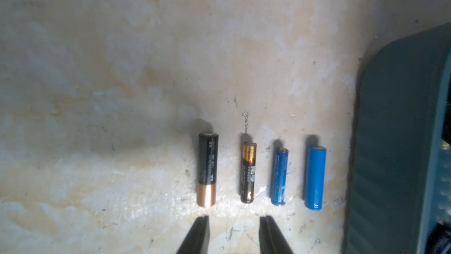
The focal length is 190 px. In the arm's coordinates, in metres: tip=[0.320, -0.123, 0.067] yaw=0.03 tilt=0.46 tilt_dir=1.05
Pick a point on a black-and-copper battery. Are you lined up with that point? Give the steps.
Black-and-copper battery: at (207, 177)
Spot straight below the gripper: (222, 181)
Offset right in the image ≈ -0.013 m
Offset up in the image ≈ 0.009 m
Image right, in the arm's axes = (cos(yaw), sin(yaw)) = (cos(0.03), sin(0.03)) = (1.000, 0.030)
Image up, in the arm's axes = (-sin(yaw), cos(yaw)) = (-0.030, 1.000)
Move = offset right * image right + offset up * image up = -0.013 * (1.000, 0.030) + 0.009 * (-0.030, 1.000) = (-0.013, 0.009) m
Goal = tip + move = (0.320, -0.123) + (-0.013, 0.009) = (0.307, -0.114) m
Length of the move = sqrt((-0.013)^2 + 0.009^2) = 0.016 m
Lined up (within 0.02 m)? 0.016 < 0.02, so yes
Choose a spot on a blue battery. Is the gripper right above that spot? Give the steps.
Blue battery: at (317, 151)
Spot straight below the gripper: (222, 181)
Offset right in the image ≈ 0.074 m
Offset up in the image ≈ 0.021 m
Image right, in the arm's axes = (cos(yaw), sin(yaw)) = (cos(0.03), sin(0.03)) = (1.000, 0.030)
Image up, in the arm's axes = (-sin(yaw), cos(yaw)) = (-0.030, 1.000)
Move = offset right * image right + offset up * image up = 0.074 * (1.000, 0.030) + 0.021 * (-0.030, 1.000) = (0.073, 0.023) m
Goal = tip + move = (0.320, -0.123) + (0.073, 0.023) = (0.393, -0.100) m
Length of the move = sqrt(0.073^2 + 0.023^2) = 0.077 m
Lined up (within 0.02 m)? 0.077 >= 0.02, so no
